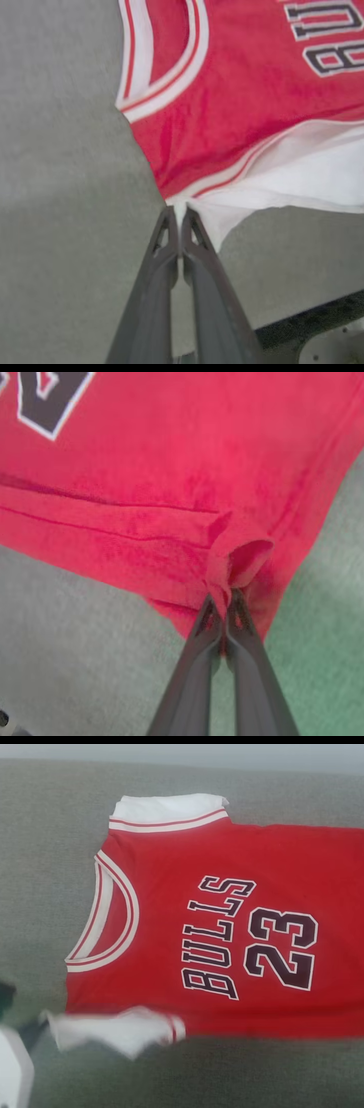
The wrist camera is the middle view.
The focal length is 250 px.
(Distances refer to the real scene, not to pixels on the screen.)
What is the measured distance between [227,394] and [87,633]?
0.143 metres

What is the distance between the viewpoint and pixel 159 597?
0.420 feet

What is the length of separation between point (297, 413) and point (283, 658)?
111 millimetres

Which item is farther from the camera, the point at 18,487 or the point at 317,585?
the point at 18,487

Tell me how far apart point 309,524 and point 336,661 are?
2.45 inches

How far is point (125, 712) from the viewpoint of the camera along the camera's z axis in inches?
5.32

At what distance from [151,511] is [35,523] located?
70mm

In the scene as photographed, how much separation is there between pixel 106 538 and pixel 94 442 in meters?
0.052

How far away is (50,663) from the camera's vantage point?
0.154m

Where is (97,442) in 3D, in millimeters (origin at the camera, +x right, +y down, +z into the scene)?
(-44, -60, 140)

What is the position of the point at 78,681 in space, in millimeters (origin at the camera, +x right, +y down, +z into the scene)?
(-56, 70, 146)

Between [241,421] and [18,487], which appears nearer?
[241,421]

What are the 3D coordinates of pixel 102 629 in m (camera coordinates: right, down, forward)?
(-0.042, 0.041, 0.143)

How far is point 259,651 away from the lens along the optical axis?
67mm

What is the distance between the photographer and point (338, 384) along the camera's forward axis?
0.331 feet

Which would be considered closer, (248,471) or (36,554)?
(248,471)

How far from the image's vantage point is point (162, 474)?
0.128 metres

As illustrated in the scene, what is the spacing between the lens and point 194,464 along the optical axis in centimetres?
12.2

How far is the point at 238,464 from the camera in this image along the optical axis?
11.5cm

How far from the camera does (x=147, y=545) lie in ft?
0.422

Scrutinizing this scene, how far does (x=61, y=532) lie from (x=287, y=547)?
0.119 m
